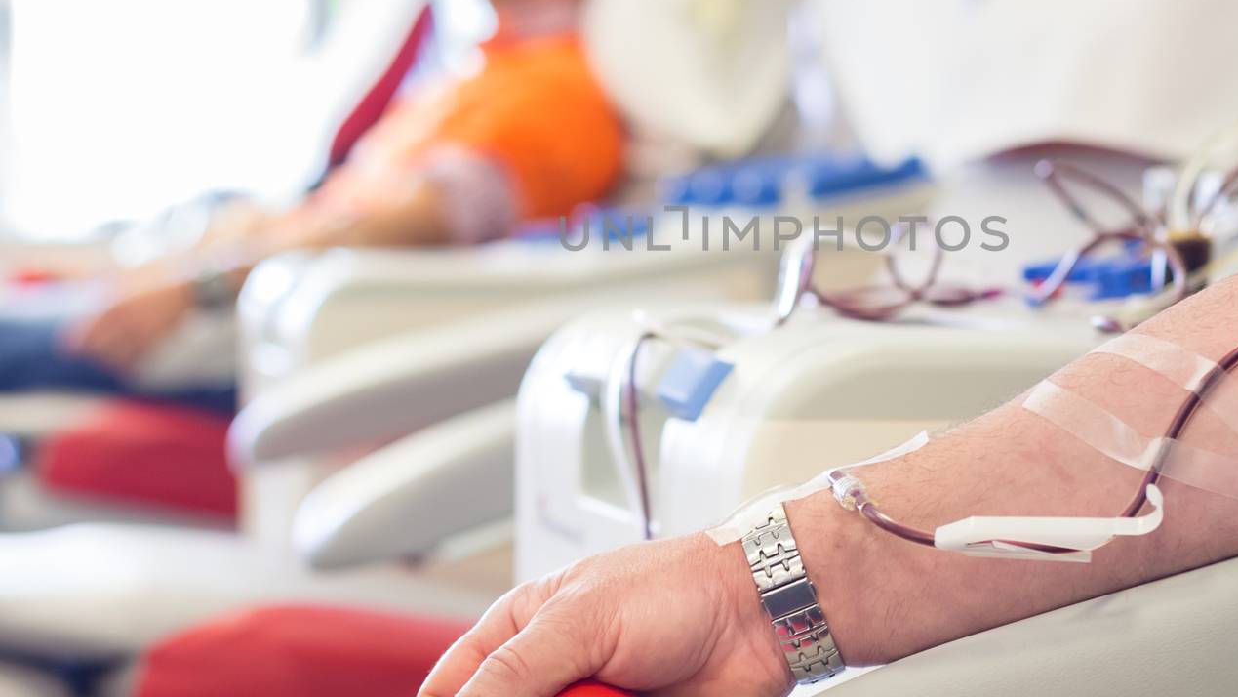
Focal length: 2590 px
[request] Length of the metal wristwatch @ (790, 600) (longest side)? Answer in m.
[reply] 0.067 metres
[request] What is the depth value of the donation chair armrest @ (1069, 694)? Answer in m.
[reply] 1.002 metres
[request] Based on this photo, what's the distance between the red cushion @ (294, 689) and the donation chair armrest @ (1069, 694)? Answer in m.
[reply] 0.768 metres
